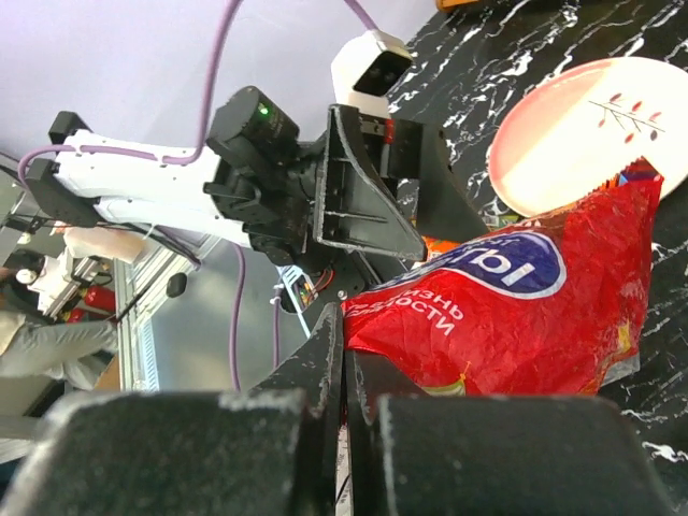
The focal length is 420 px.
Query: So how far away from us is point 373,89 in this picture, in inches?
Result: 13.4 in
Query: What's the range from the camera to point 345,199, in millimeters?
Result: 312 mm
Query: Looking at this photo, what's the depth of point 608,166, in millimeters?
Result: 428 mm
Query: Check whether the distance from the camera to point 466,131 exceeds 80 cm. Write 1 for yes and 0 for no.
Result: 0
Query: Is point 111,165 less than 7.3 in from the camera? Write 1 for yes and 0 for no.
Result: 0
